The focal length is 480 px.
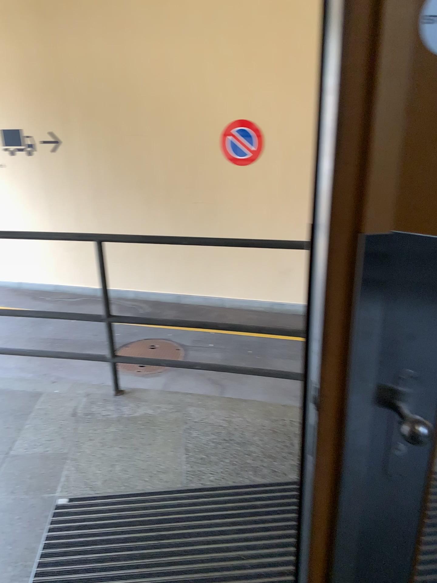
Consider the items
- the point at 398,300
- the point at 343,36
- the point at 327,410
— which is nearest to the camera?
the point at 343,36

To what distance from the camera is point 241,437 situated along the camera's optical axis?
236 cm

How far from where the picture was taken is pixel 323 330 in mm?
800

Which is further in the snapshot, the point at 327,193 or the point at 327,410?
the point at 327,410

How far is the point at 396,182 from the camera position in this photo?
0.72 metres

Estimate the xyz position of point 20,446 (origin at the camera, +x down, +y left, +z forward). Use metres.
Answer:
(0.78, 0.95, 2.33)

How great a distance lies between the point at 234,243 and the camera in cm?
236

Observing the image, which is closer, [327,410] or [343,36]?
[343,36]

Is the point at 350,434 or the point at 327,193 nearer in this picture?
the point at 327,193

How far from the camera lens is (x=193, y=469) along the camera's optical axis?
2154mm

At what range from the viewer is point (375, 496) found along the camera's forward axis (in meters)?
0.93

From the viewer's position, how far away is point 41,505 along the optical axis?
197cm

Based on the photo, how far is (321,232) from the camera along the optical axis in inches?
29.7

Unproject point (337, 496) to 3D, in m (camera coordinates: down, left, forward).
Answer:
(0.40, -0.23, 0.92)

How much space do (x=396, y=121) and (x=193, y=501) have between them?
1738 millimetres

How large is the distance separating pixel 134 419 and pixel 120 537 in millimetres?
748

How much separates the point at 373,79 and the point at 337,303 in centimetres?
33

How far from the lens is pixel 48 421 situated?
98.7 inches

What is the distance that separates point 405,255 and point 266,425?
6.06 feet

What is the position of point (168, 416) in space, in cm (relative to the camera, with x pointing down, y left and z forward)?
(69, 26, 254)

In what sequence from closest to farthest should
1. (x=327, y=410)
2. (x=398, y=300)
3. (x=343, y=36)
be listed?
(x=343, y=36) < (x=398, y=300) < (x=327, y=410)

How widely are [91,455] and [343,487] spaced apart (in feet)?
5.36

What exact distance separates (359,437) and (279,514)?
1.17m
